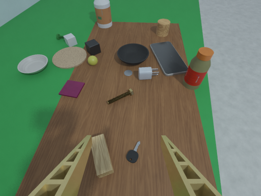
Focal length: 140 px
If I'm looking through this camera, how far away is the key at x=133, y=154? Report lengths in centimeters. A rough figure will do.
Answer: Roughly 27 centimeters
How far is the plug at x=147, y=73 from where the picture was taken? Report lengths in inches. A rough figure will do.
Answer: Roughly 14 inches
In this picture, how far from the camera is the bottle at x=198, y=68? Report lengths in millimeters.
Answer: Roughly 313 millimeters
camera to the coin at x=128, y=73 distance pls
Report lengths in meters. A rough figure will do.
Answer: Roughly 0.40 meters
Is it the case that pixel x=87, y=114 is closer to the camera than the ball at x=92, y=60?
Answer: Yes
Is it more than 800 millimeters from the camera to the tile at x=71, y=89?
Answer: No
